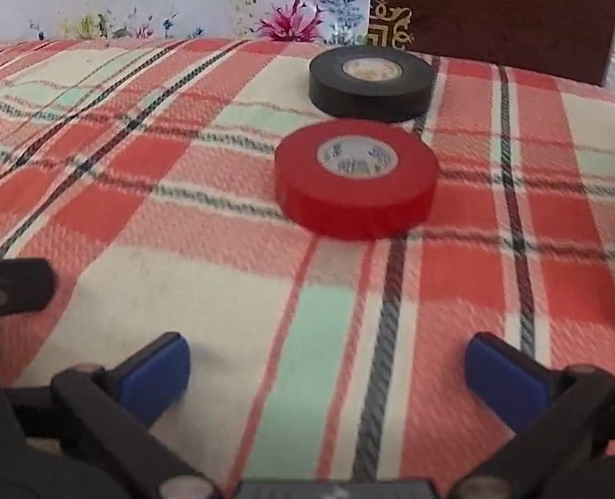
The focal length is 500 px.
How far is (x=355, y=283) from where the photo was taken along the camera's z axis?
18.0 centimetres

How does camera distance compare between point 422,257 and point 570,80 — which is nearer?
point 422,257

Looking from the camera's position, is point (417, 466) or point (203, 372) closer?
point (417, 466)

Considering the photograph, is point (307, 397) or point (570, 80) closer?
point (307, 397)

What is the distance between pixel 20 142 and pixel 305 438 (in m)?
0.23

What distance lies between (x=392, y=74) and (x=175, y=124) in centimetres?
13.0

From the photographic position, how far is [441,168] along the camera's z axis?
0.785 ft

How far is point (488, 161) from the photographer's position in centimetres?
24.4

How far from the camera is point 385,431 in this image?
13.3 centimetres

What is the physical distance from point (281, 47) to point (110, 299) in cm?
26.1

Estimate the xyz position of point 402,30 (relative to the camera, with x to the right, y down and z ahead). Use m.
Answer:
(0.076, -0.176, 0.373)

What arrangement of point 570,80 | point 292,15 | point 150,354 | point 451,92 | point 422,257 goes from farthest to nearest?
1. point 292,15
2. point 570,80
3. point 451,92
4. point 422,257
5. point 150,354

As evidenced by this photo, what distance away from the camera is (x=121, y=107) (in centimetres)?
28.0

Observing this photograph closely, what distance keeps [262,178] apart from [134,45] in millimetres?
233

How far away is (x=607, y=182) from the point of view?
0.23 meters

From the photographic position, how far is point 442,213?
213 millimetres

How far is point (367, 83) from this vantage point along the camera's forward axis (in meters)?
0.27

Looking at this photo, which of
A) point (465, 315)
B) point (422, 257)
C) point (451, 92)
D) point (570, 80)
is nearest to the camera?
point (465, 315)

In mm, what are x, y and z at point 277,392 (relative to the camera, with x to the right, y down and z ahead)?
(-9, 42, 143)

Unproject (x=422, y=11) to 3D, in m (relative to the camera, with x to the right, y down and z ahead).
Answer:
(0.090, -0.188, 0.360)

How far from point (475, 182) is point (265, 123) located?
4.58 inches

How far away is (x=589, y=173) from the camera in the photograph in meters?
0.23

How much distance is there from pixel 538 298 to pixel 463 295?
3.0cm
